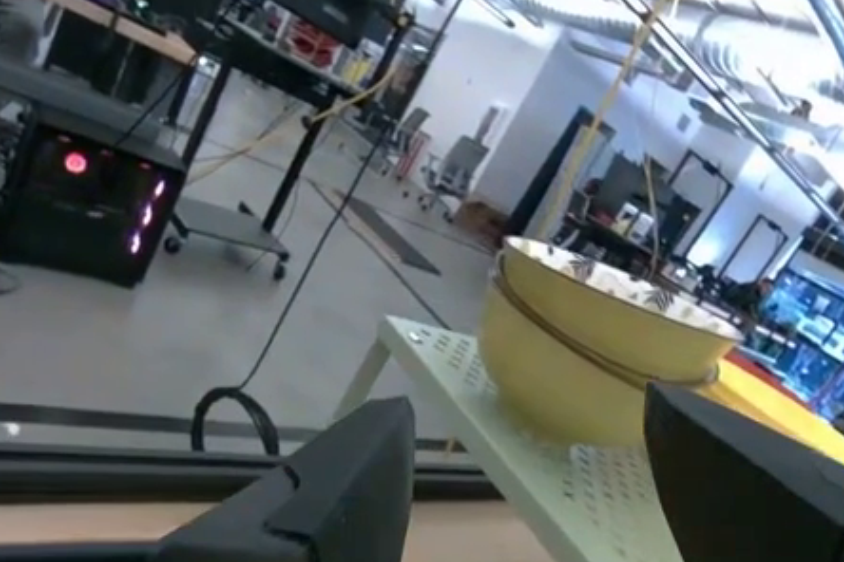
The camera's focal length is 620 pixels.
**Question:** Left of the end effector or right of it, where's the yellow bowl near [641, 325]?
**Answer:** Confirmed: right.

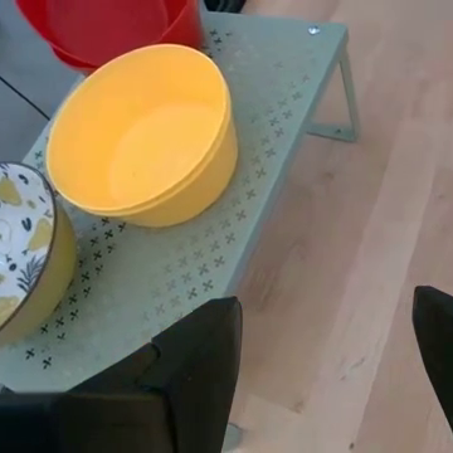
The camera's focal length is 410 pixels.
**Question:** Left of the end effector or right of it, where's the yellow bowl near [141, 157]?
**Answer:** Confirmed: left.

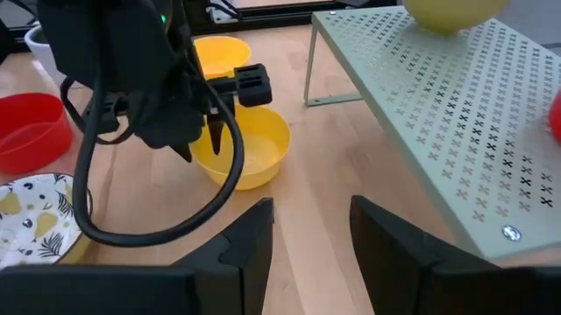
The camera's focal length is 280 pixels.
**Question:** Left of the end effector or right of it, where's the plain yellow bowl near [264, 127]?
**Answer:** Confirmed: left.

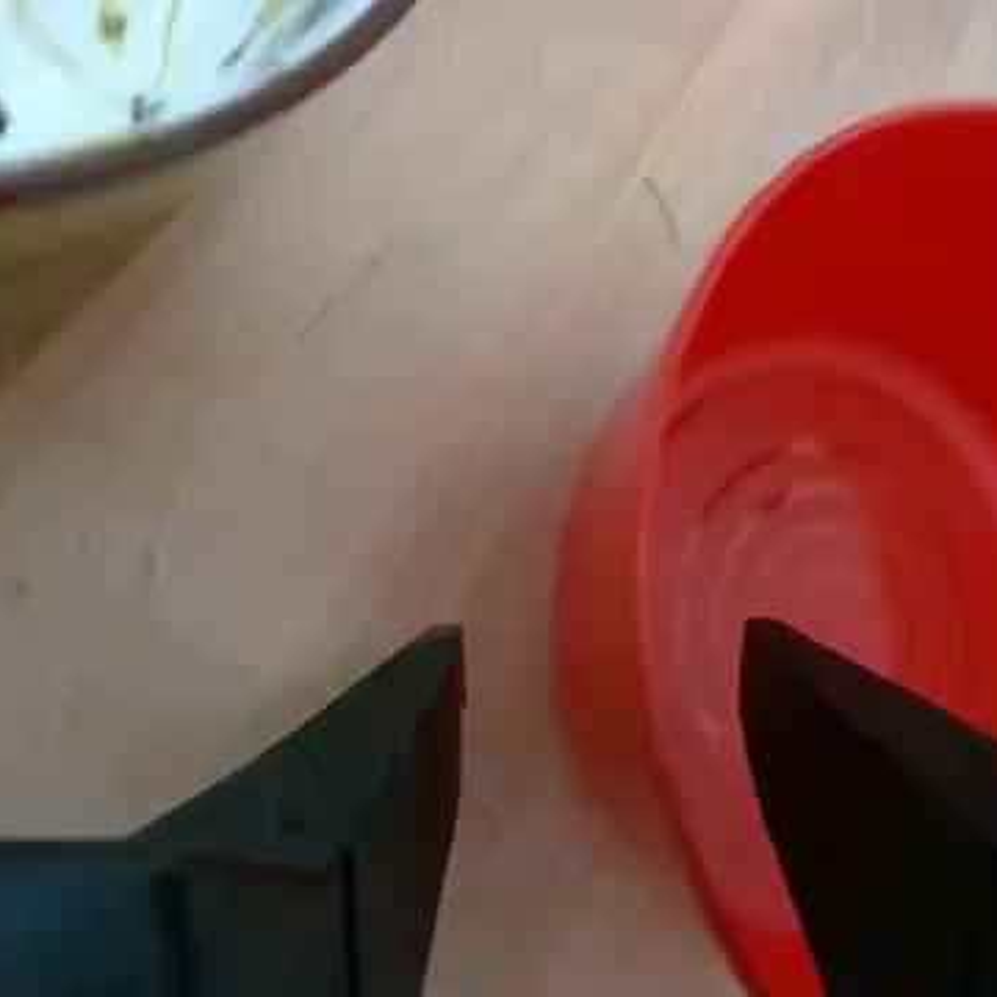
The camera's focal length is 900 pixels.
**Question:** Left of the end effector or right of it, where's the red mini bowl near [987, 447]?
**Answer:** Confirmed: right.

